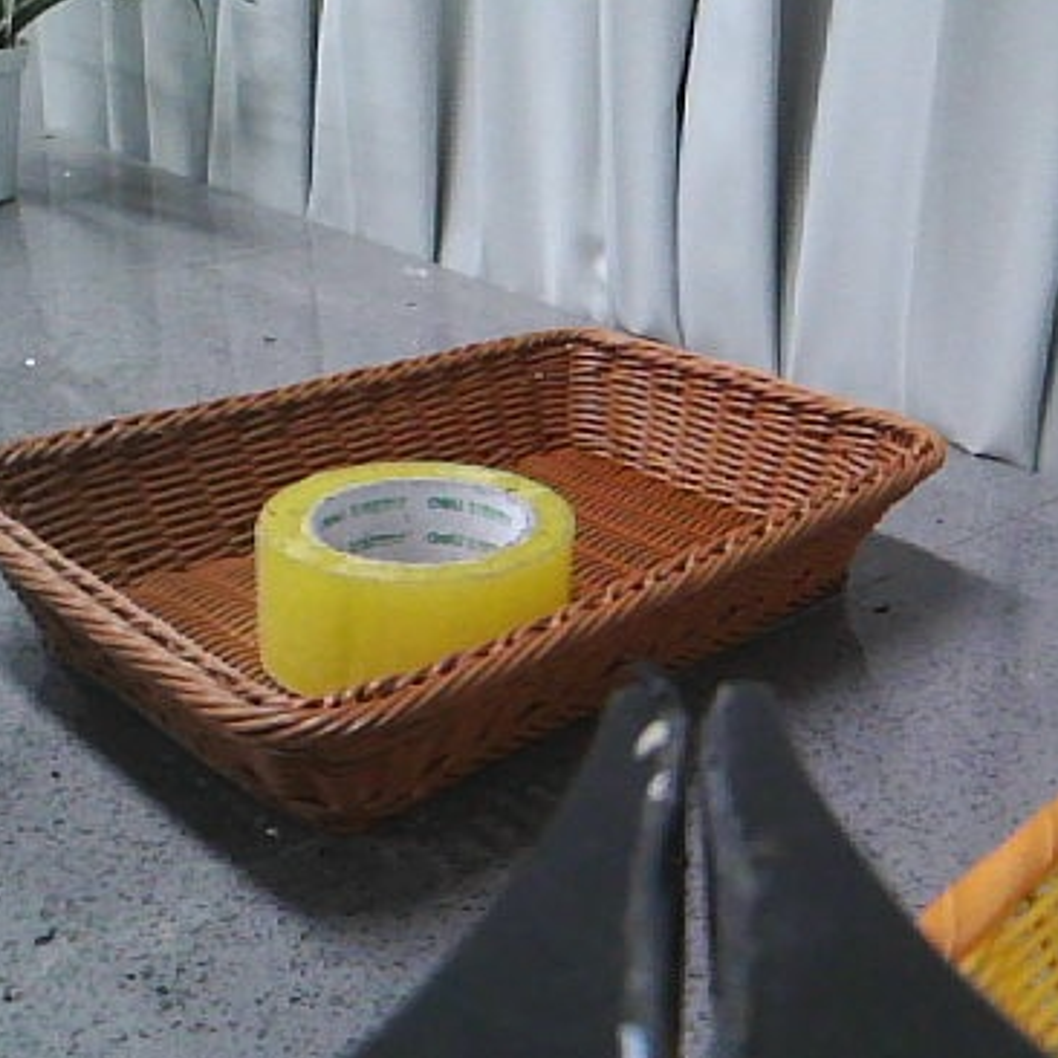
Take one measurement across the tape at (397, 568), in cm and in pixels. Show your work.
Real size ≈ 10.3 cm
Opposite edges: (259, 581), (568, 569)
Size in the image = √((568 - 259)² + (581 - 569)²) = 309 px
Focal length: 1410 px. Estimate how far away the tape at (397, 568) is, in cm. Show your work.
Distance from the camera = focal length × real size / size in the image = 1410 × 10.3 / 309 = 47.0 cm
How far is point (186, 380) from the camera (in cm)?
81.5
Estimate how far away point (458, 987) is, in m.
0.073
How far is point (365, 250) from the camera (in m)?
1.141
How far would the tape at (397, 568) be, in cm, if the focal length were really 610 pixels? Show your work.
Distance from the camera = focal length × real size / size in the image = 610 × 10.3 / 309 = 20.3 cm
